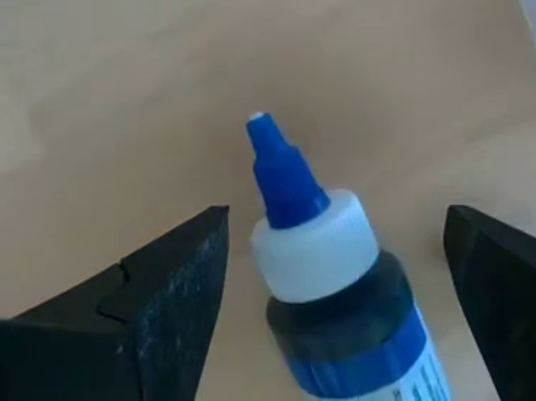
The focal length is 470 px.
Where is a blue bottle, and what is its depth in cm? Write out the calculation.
Pixel: (344, 320)
Endpoints: (271, 291), (378, 246)
Size in pixels = √((378 − 271)² + (291 − 246)²) = 116 px
Physical size ≈ 2.7 cm
Depth = focal length × physical size ÷ size in pixels = 470 × 2.7 ÷ 116 = 10.9 cm
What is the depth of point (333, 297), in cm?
10.2
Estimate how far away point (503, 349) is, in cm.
7.9
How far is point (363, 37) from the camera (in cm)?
12.5
